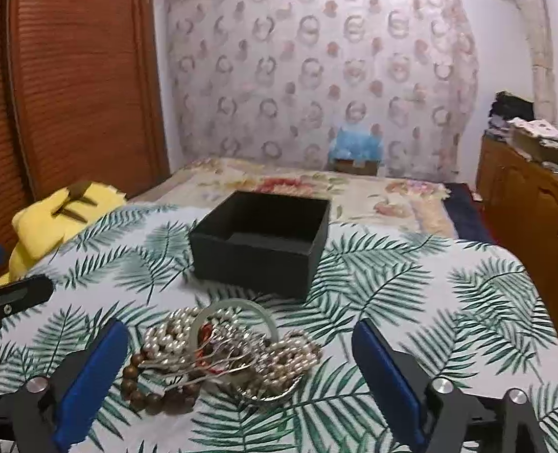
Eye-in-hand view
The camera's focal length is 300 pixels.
Query: Order pixel [129, 320] and pixel [319, 190] by distance to the camera: which is closest?
Result: Pixel [129, 320]
Query: Order pixel [78, 40] and pixel [401, 257] by distance to the camera: which is closest?
Result: Pixel [401, 257]
Query: Order pixel [284, 373] and pixel [248, 142] by distance to the camera: which is closest?
Result: Pixel [284, 373]
Query: How far does the camera sit from pixel [389, 125]?
Result: About 1992mm
Query: How far would I have to move to get from pixel [78, 40] to pixel [129, 320] in a straight line?
Result: About 1123mm
